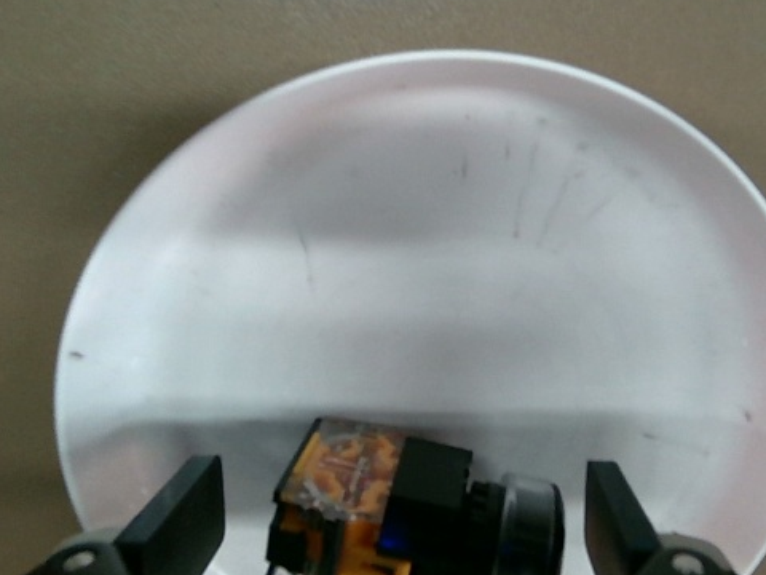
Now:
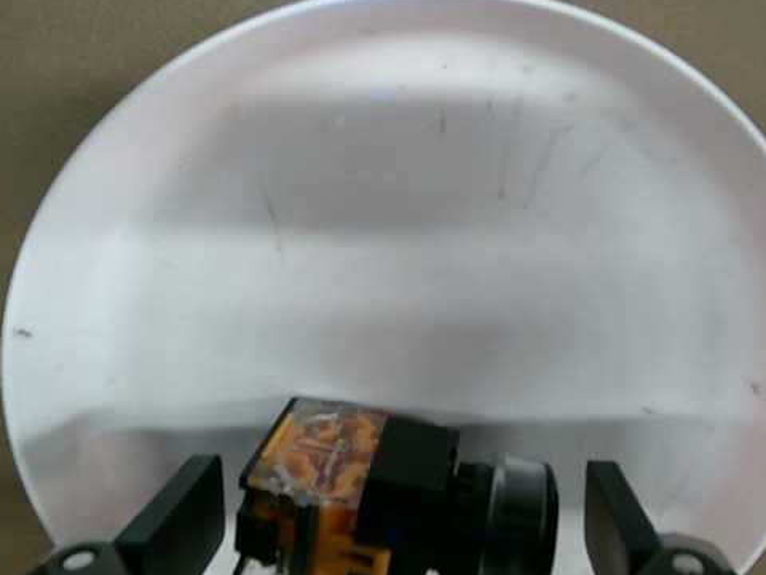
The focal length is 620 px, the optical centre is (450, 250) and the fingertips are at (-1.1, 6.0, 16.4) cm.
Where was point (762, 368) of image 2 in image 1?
[754, 389]
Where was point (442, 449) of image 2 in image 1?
[457, 468]
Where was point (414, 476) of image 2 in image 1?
[432, 494]
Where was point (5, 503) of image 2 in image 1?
[50, 498]
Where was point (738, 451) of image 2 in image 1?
[735, 460]
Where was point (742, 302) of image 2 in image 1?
[736, 332]
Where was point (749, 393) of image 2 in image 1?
[743, 410]
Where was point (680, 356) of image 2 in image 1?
[678, 379]
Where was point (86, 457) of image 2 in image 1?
[124, 461]
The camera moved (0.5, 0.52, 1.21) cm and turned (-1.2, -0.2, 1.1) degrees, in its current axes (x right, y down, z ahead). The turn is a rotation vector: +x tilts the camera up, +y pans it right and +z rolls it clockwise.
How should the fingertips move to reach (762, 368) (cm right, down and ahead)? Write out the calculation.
Same point in image 1: (754, 389)
Lens distortion: small, but there's too little parallax to triangulate reliably
Estimated depth ≈ 15.3 cm
Right of the camera = (x − centre x) × depth ÷ focal length = (762 − 450) × 15.3 ÷ 620 = 7.7 cm
Down from the camera = (y − centre y) × depth ÷ focal length = (368 − 250) × 15.3 ÷ 620 = 2.9 cm
Offset = (right, down, depth) − fingertips = (7.7, 2.9, 15.3) − (-1.1, 6.0, 16.4) = (8.8, -3.1, -1.1) cm
Between the fingers? no
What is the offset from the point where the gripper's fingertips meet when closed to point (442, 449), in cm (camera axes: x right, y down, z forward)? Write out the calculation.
Same point in image 1: (457, 468)
Lens distortion: small
With the camera's turn undone = (457, 468) rotated by (1.2, 0.2, -1.1) degrees = (463, 453)
Parallax in x = 463 − 442 = 21 px
Pixels from centre = 463 − 450 = 13 px
Depth = (focal length × move right − pixels from centre × move ahead) ÷ parallax = (620 × 0.5 − 13 × 1.21) ÷ 21 = (310 − 15.73) ÷ 21 = 294.27 ÷ 21 = 14.0 cm
Right of the camera = (x − centre x) × depth ÷ focal length = (442 − 450) × 14.0 ÷ 620 = -0.2 cm
Down from the camera = (y − centre y) × depth ÷ focal length = (449 − 250) × 14.0 ÷ 620 = 4.5 cm
Offset = (right, down, depth) − fingertips = (-0.2, 4.5, 14.0) − (-1.1, 6.0, 16.4) = (0.9, -1.5, -2.4) cm
Between the fingers? maybe
